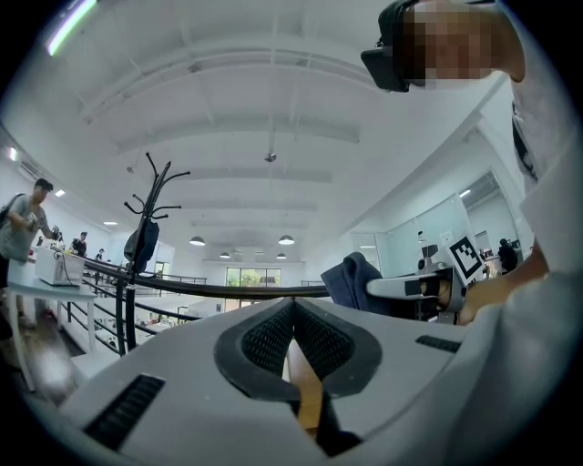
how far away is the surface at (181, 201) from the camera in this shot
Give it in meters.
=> 4.489 meters.
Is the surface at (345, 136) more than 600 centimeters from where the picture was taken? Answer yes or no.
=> No.
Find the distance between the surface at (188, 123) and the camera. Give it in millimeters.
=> 2194 millimeters.
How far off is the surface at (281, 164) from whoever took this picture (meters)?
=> 3.805 meters.
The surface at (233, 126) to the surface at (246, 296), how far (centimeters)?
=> 345.7 centimeters.
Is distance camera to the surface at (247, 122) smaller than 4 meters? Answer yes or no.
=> Yes.
